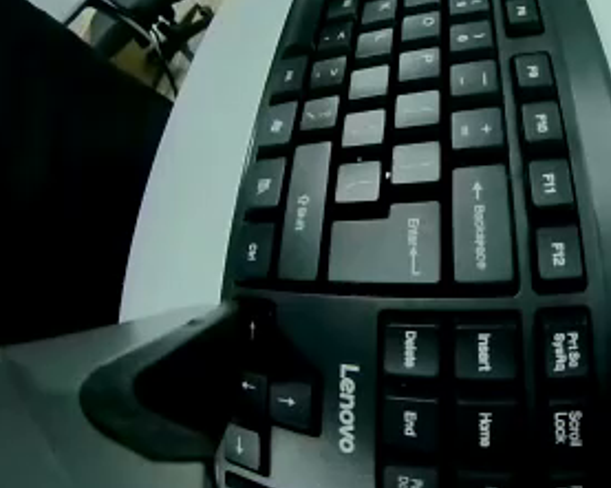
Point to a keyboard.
(413, 69)

